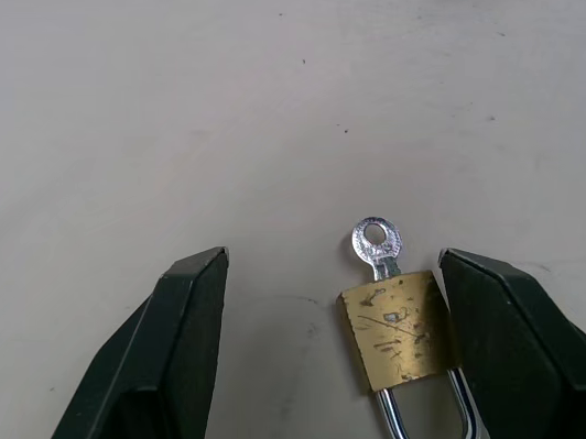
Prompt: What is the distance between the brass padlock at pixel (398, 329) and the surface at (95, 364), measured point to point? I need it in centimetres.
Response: In the real scene, the brass padlock at pixel (398, 329) and the surface at (95, 364) are separated by 6.1 cm, point to point.

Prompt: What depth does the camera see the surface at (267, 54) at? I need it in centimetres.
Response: In camera coordinates, the surface at (267, 54) has a depth of 13.4 cm.

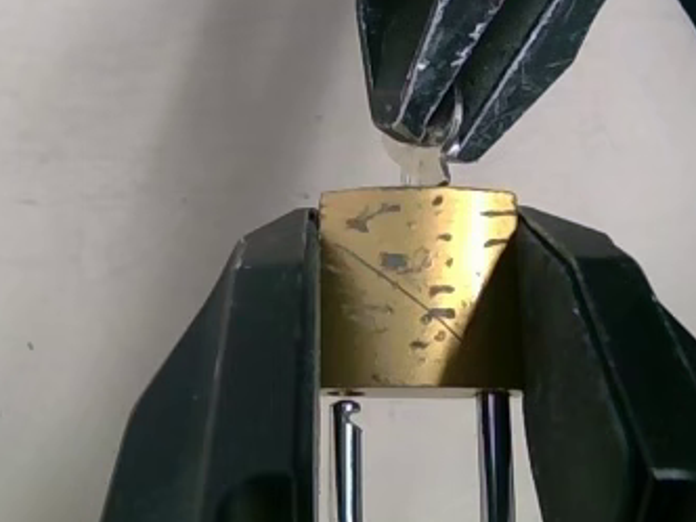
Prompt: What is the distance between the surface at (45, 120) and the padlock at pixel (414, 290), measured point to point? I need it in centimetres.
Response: In the real scene, the surface at (45, 120) and the padlock at pixel (414, 290) are separated by 12.7 cm, point to point.

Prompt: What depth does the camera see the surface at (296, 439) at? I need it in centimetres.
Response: In camera coordinates, the surface at (296, 439) has a depth of 6.4 cm.

